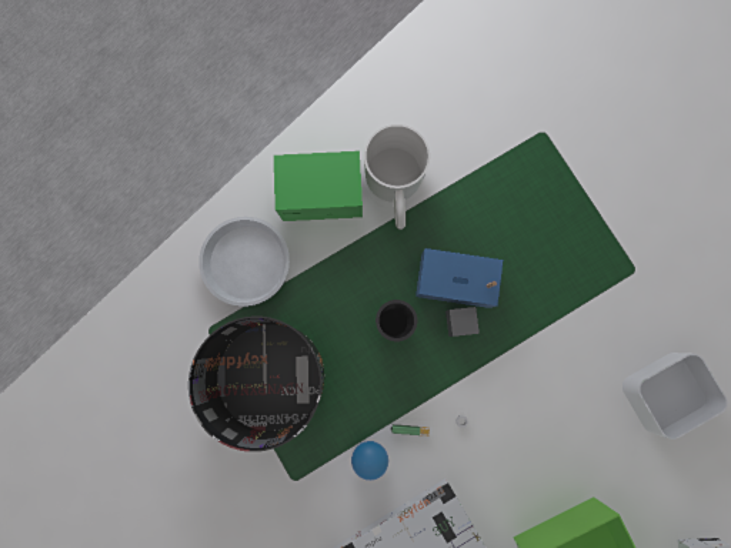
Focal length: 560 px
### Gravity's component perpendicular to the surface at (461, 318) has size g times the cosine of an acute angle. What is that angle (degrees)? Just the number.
0

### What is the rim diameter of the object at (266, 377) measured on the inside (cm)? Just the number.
13

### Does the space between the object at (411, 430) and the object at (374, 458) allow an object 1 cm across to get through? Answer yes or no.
yes

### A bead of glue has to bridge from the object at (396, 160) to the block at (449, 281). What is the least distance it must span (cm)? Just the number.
3

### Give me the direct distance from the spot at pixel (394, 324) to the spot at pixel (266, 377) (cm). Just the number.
16

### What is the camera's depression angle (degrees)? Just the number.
83

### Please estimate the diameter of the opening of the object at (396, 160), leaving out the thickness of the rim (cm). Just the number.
7

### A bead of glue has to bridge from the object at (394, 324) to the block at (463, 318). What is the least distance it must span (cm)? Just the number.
4

